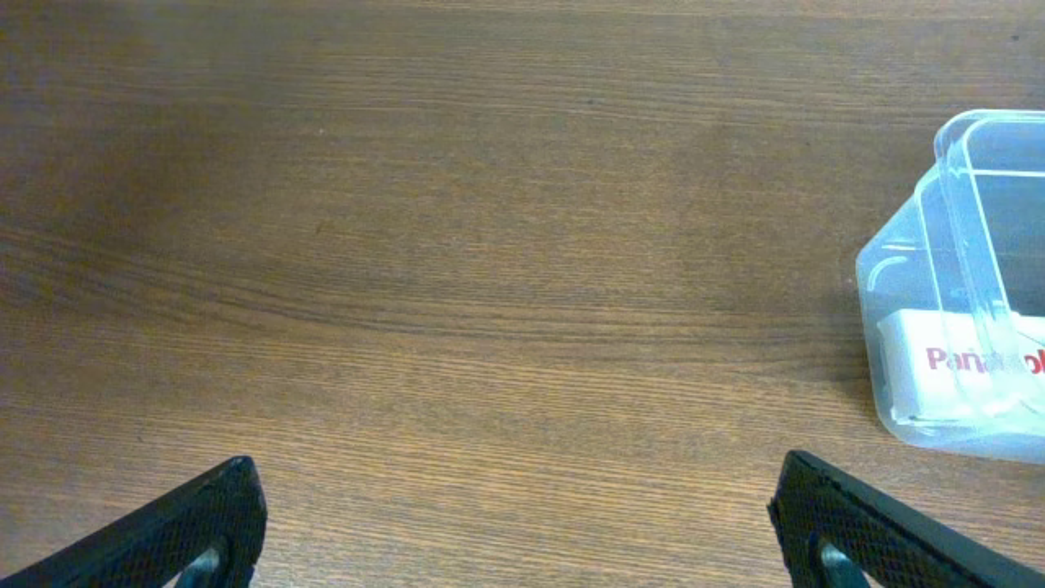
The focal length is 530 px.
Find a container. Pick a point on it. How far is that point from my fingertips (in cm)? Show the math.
Where the fingertips would meet: pixel (518, 483), depth ≈ 9.5 cm
Container: pixel (934, 342), depth ≈ 25.3 cm
Ahead = object depth - fingertip depth = 25.3 - 9.5 = 15.8 cm
Right of the fingertips ≈ 19.9 cm
Down from the fingertips ≈ -1.2 cm
Total distance = √(ahead² + right² + down²) = √(15.8² + 19.9² + (-1.2)²) = 25.4 cm
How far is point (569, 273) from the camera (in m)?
0.319
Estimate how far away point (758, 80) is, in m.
0.375
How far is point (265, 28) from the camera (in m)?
0.436
